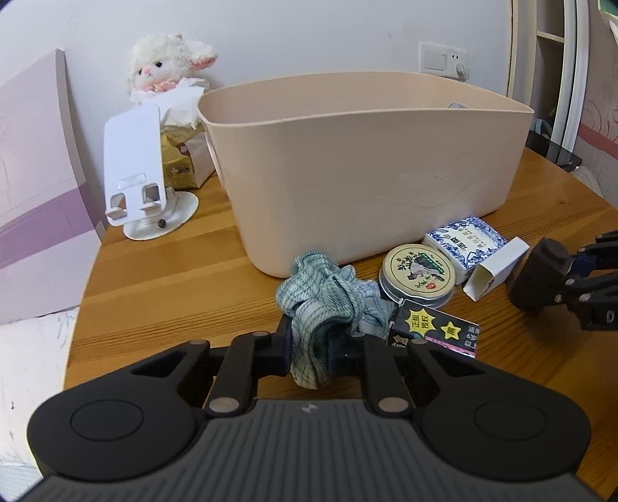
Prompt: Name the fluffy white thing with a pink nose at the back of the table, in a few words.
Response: A plush lamb toy

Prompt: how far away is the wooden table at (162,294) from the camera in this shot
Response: Looks like 0.206 m.

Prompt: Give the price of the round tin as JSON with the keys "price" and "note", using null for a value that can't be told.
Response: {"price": null, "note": "The price can't be told from the photo."}

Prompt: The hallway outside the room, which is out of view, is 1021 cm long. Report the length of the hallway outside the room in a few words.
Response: 1021 cm

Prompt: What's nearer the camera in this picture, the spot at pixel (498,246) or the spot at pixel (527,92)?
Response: I'd say the spot at pixel (498,246).

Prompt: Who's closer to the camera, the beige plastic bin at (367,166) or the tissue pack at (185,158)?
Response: Looks like the beige plastic bin.

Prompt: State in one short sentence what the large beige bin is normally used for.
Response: It is normally used for holding or storing things.

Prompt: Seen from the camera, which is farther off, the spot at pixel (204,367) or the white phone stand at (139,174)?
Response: That would be the white phone stand at (139,174).

